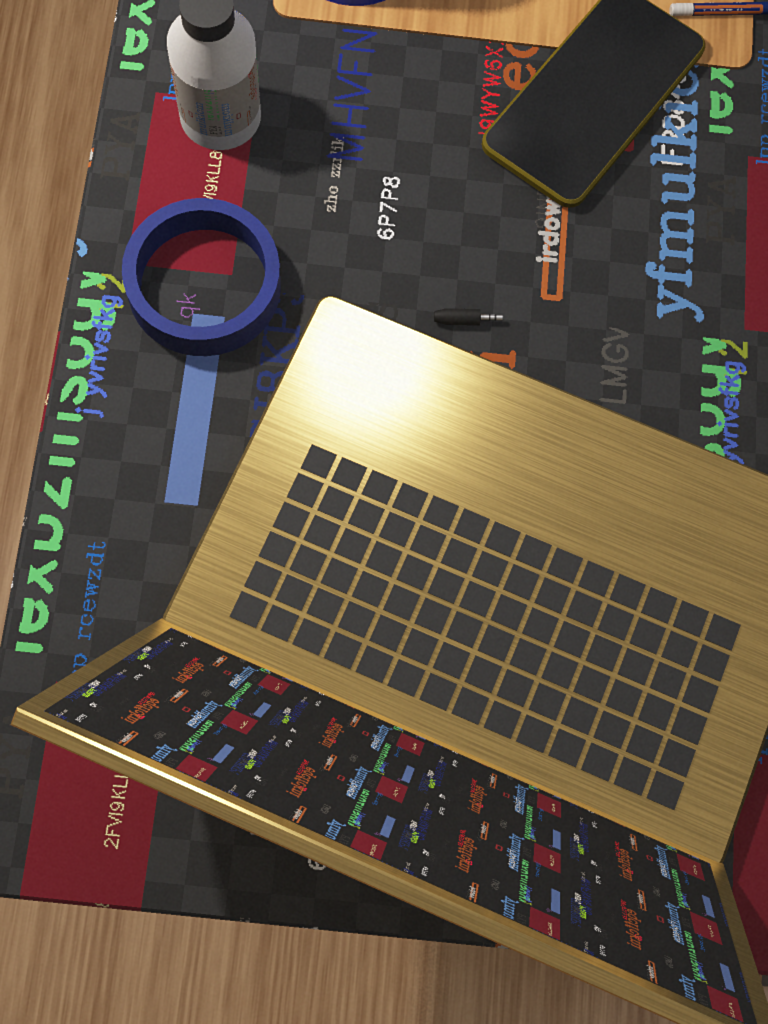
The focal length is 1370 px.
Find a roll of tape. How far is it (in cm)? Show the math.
Position in the image: (186, 222)
Edge pixels: (122, 277), (279, 277)
Apparent size = 279 − 122 = 157 px
Actual size ≈ 9.2 cm
Distance = focal length × actual size / apparent size = 1370 × 9.2 / 157 = 80.3 cm
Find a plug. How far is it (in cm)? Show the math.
Position in the image: (463, 316)
Edge pixels: (434, 316), (502, 318)
Apparent size = √((502 − 434)² + (318 − 316)²) = 68 px
Actual size ≈ 4.1 cm
Distance = focal length × actual size / apparent size = 1370 × 4.1 / 68 = 82.6 cm
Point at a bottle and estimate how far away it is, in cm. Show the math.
Position in the image: (215, 73)
Edge pixels: (172, 77), (257, 70)
Apparent size = √((257 − 172)² + (77 − 70)²) = 85 px
Actual size ≈ 5.0 cm
Distance = focal length × actual size / apparent size = 1370 × 5.0 / 85 = 80.6 cm
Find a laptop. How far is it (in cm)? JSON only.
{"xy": [468, 662], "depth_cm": 75.8}
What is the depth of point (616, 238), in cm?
85.2
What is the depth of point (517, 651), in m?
0.760
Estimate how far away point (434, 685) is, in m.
0.752
